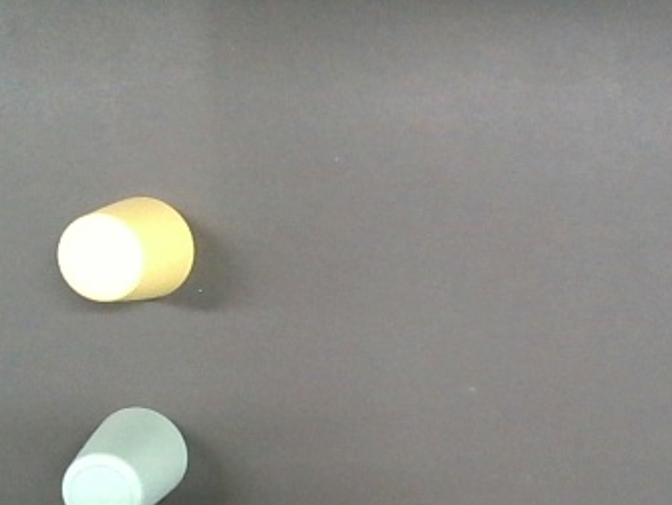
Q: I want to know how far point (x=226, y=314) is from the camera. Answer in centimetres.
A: 60 centimetres
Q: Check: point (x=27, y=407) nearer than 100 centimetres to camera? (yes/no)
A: Yes
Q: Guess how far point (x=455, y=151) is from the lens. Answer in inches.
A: 23 inches
